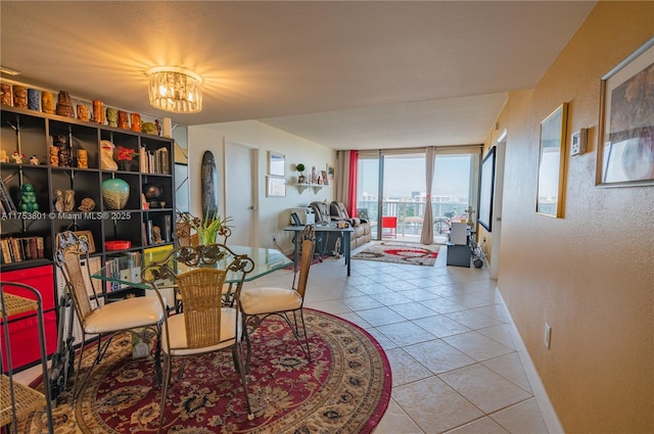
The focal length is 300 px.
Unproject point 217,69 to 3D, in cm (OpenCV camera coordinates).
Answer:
(-76, -102, 209)

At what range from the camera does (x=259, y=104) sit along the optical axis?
2.91 m

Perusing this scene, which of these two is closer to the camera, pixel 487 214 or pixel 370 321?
pixel 370 321

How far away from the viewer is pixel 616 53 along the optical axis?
1.16 m

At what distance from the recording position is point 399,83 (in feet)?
7.61

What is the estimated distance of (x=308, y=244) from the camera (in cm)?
232

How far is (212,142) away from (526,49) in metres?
3.71

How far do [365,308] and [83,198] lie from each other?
285 cm

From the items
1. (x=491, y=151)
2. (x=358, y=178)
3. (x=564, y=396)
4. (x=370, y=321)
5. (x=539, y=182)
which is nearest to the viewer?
(x=564, y=396)

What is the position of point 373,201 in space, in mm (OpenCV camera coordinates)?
(1309, -431, 8516)

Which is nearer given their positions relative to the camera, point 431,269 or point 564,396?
point 564,396

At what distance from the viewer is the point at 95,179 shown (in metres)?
2.65

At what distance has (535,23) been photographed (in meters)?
1.49

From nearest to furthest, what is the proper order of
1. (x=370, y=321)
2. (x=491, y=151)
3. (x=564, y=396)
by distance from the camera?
(x=564, y=396) → (x=370, y=321) → (x=491, y=151)

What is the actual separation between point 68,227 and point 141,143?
1.02 meters

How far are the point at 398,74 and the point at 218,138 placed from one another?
3.00 m

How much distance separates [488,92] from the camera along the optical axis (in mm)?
2568

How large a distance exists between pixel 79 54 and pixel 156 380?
2.07m

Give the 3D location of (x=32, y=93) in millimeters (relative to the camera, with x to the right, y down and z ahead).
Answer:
(-2126, -892, 2182)

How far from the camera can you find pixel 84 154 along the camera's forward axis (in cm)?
254

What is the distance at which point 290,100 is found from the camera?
2.81m

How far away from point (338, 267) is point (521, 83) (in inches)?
140

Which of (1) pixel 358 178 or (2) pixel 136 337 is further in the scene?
(1) pixel 358 178
